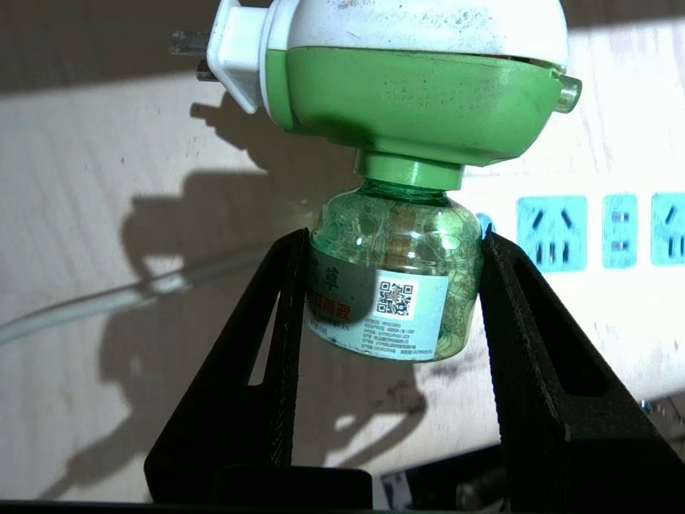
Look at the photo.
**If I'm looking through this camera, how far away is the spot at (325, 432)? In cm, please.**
22.4 cm

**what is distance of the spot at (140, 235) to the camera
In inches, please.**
8.0 in

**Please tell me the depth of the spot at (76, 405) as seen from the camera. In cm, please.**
20.5 cm

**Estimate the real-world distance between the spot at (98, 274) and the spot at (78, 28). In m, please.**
0.103 m

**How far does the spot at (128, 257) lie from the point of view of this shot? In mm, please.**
204 mm

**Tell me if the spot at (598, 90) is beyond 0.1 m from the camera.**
yes

